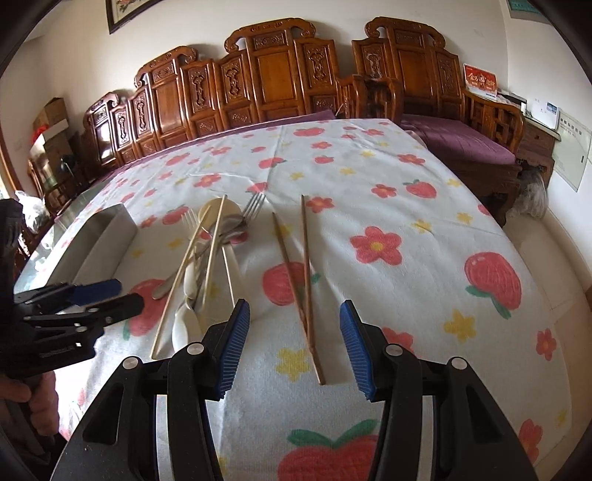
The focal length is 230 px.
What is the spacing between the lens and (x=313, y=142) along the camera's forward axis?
0.461 meters

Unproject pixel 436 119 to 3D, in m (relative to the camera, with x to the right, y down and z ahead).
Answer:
(0.762, -0.702, 0.902)

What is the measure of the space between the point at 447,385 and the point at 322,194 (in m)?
0.278

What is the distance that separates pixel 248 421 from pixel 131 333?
6.19 inches

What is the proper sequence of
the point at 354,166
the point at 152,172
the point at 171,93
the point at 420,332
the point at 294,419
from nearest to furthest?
1. the point at 294,419
2. the point at 420,332
3. the point at 354,166
4. the point at 152,172
5. the point at 171,93

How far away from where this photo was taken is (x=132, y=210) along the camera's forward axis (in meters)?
0.387

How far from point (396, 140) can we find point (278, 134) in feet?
0.976

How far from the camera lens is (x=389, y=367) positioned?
70 mm

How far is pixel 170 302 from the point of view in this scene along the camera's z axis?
0.209m

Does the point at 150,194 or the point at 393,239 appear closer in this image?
the point at 393,239

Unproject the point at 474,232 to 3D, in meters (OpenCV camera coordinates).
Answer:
(0.217, -0.021, 0.213)

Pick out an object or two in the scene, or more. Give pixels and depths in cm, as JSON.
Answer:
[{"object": "brown chopsticks", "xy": [307, 275], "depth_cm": 21.0}]

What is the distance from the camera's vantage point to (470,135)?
0.693 meters

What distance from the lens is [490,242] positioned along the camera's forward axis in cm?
19.8

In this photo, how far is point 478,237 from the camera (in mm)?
207

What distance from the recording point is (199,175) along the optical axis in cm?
43.0

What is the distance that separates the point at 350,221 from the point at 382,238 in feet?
0.143

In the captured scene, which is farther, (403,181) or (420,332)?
(403,181)
